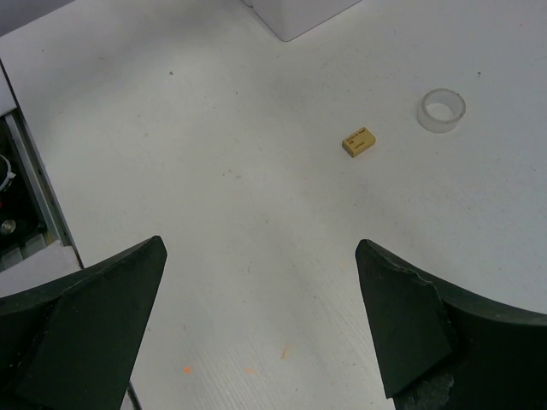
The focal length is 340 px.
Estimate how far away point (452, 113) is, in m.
0.402
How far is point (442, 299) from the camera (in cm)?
8.3
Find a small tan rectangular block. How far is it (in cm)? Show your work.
Pixel: (361, 140)
Endpoints: (346, 150), (371, 133)
Apparent size = sqrt((371 - 346)**2 + (150 - 133)**2) = 30 px
Physical size ~ 3.6 cm
Depth = focal length * physical size / apparent size = 340 * 3.6 / 30 = 40.8 cm
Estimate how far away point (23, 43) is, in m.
0.528
